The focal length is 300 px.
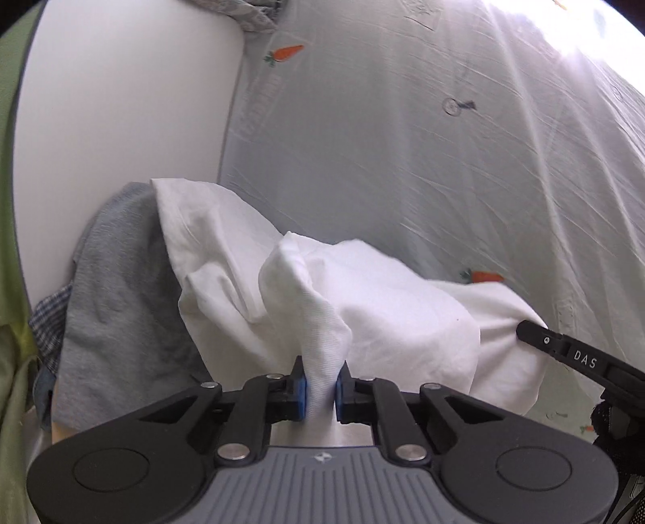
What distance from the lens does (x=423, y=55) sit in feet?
1.01

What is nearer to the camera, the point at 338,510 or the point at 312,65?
the point at 338,510

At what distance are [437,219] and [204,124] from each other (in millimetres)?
384

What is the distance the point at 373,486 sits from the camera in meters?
0.05

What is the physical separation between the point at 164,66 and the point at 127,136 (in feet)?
0.36

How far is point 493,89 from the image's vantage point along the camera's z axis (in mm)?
287

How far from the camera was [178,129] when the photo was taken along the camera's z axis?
1.151 feet

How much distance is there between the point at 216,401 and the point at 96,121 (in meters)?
0.34

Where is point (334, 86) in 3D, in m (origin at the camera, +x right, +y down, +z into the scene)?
(0.020, -0.313, 0.376)

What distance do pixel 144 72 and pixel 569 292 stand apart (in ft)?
2.12

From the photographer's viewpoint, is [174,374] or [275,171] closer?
[174,374]

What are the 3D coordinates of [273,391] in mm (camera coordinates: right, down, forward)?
(-17, 33, 99)

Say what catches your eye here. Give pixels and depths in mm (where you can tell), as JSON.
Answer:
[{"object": "white garment", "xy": [386, 315]}, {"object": "white rounded tabletop", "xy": [120, 120], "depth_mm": 255}, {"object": "grey garment", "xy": [120, 322], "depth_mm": 255}]

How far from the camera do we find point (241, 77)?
0.41 m

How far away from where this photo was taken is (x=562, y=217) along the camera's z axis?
0.30 meters

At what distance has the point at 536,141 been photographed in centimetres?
28.6

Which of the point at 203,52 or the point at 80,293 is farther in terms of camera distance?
the point at 203,52

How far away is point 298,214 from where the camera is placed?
19.45 inches
